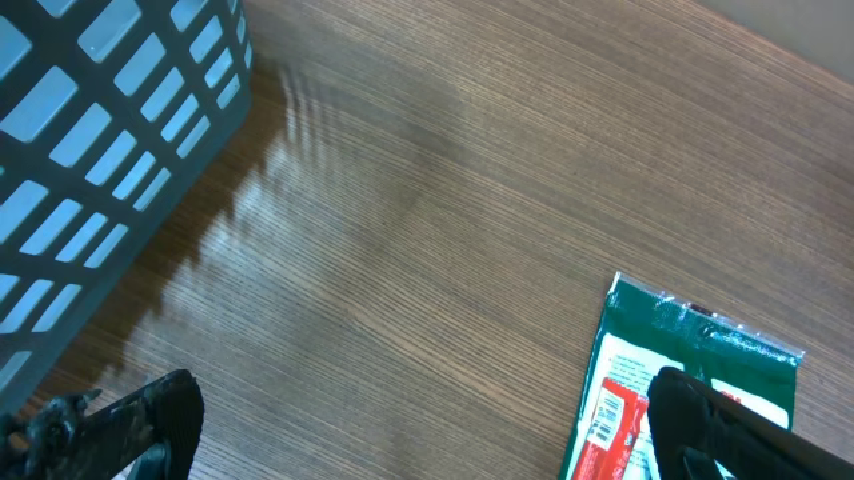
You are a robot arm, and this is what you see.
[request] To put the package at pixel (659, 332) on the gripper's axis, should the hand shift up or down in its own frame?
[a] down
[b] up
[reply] a
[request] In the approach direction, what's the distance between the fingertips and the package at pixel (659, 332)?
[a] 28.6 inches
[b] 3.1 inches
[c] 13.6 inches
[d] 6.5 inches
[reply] d
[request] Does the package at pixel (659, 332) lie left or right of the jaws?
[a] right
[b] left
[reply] a
